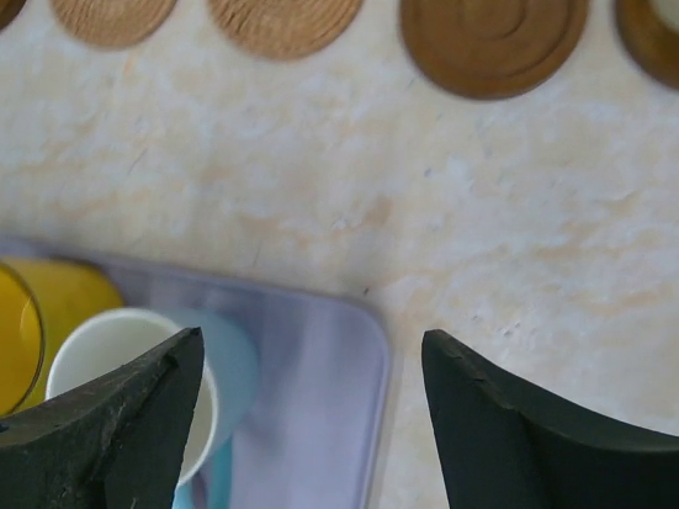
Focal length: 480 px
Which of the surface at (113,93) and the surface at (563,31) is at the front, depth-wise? Going with the surface at (563,31).
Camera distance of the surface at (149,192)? Looks like 32.2cm.
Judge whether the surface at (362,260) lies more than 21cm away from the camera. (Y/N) Y
